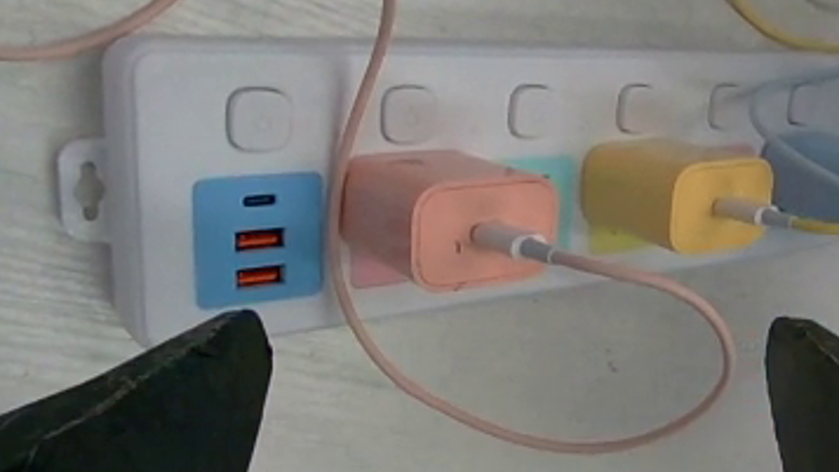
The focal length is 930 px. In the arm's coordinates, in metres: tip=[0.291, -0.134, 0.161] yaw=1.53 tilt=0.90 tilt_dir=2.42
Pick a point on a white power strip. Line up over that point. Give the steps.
White power strip: at (212, 156)
Where the gripper would land: (255, 221)
Error right in the image ≈ -0.010 m
Error up in the image ≈ 0.018 m
Image right, in the arm's axes = (cos(yaw), sin(yaw)) = (cos(1.53), sin(1.53)) = (0.041, 0.999)
Image up, in the arm's axes = (-sin(yaw), cos(yaw)) = (-0.999, 0.041)
Move = error right × image right + error up × image up = -0.010 × (0.041, 0.999) + 0.018 × (-0.999, 0.041) = (-0.018, -0.009) m
New position = tip + move = (0.291, -0.134) + (-0.018, -0.009) = (0.273, -0.143) m
Length of the move = √((-0.018)² + (-0.009)²) = 0.02012 m
Lined up already (within 0.02 m)? 0.02012 ≥ 0.02, so no
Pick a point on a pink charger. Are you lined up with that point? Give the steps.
Pink charger: at (414, 203)
Where the gripper would land: (255, 221)
Error right in the image ≈ 0.024 m
Error up in the image ≈ 0.008 m
Image right, in the arm's axes = (cos(yaw), sin(yaw)) = (cos(1.53), sin(1.53)) = (0.041, 0.999)
Image up, in the arm's axes = (-sin(yaw), cos(yaw)) = (-0.999, 0.041)
Move = error right × image right + error up × image up = 0.024 × (0.041, 0.999) + 0.008 × (-0.999, 0.041) = (-0.007, 0.024) m
New position = tip + move = (0.291, -0.134) + (-0.007, 0.024) = (0.284, -0.110) m
Length of the move = √((-0.007)² + 0.024²) = 0.025 m
Lined up (within 0.02 m)? 0.025 ≥ 0.02, so no
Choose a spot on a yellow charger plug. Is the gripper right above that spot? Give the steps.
Yellow charger plug: at (654, 191)
Where the gripper would land: (255, 221)
Error right in the image ≈ 0.106 m
Error up in the image ≈ 0.000 m
Image right, in the arm's axes = (cos(yaw), sin(yaw)) = (cos(1.53), sin(1.53)) = (0.041, 0.999)
Image up, in the arm's axes = (-sin(yaw), cos(yaw)) = (-0.999, 0.041)
Move = error right × image right + error up × image up = 0.106 × (0.041, 0.999) + 0.000 × (-0.999, 0.041) = (0.004, 0.106) m
New position = tip + move = (0.291, -0.134) + (0.004, 0.106) = (0.295, -0.028) m
Length of the move = √(0.004² + 0.106²) = 0.106 m
Lined up (within 0.02 m)? 0.106 ≥ 0.02, so no
